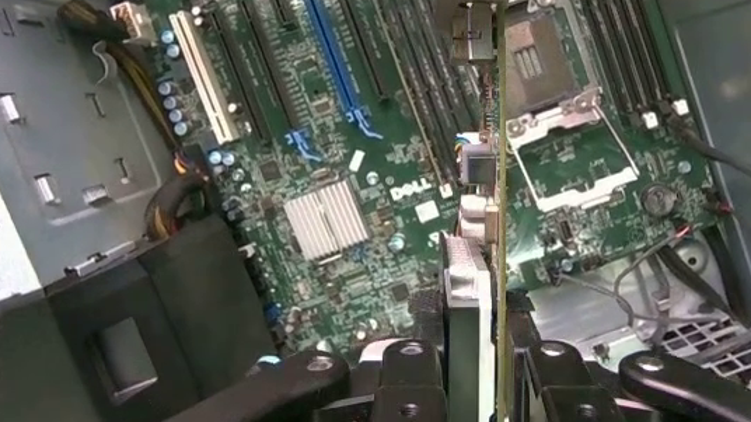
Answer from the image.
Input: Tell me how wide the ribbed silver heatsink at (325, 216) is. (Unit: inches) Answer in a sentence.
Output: A gripper closing on the ribbed silver heatsink at (325, 216) needs an opening of about 1.7 inches.
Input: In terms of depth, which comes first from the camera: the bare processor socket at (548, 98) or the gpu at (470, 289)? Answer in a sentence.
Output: Of the two, the bare processor socket at (548, 98) and the gpu at (470, 289), the one nearest the camera is the gpu.
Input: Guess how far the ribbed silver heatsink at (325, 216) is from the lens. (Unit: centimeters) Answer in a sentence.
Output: Along the camera's viewing axis, the ribbed silver heatsink at (325, 216) is 35.5 centimeters out.
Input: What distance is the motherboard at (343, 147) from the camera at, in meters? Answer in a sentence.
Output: The z-distance from the camera to the motherboard at (343, 147) is 0.361 meters.
